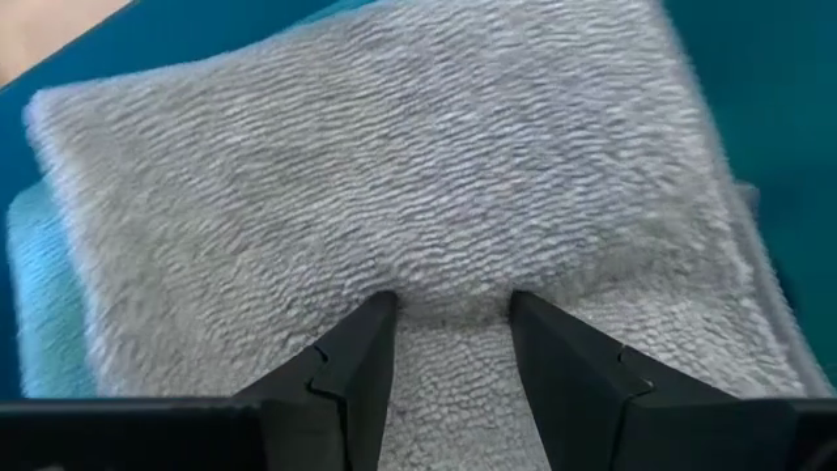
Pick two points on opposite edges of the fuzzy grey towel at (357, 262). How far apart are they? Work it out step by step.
True size: about 16.9 cm
Opposite edges: (87, 334), (725, 166)
Size in pixels = sqrt((725 - 87)^2 + (334 - 166)^2) = 660 px
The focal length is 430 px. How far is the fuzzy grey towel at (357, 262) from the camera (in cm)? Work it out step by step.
Depth = focal length * true size / size in pixels = 430 * 16.9 / 660 = 11.0 cm
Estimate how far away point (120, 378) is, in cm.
10.8
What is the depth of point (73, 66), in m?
0.119
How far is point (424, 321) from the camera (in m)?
0.109
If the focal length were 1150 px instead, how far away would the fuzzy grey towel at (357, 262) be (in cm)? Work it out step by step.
Depth = focal length * true size / size in pixels = 1150 * 16.9 / 660 = 29.4 cm
